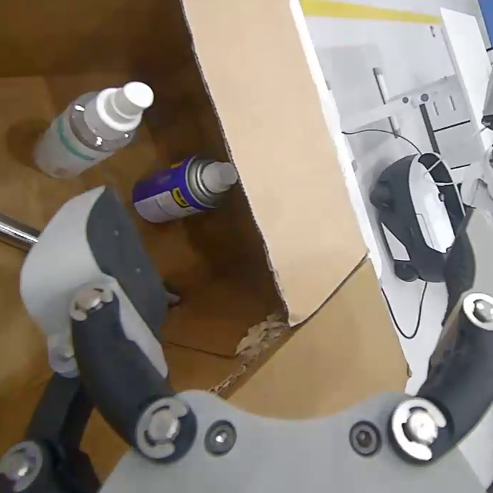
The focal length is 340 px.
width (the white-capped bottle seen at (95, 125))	39mm
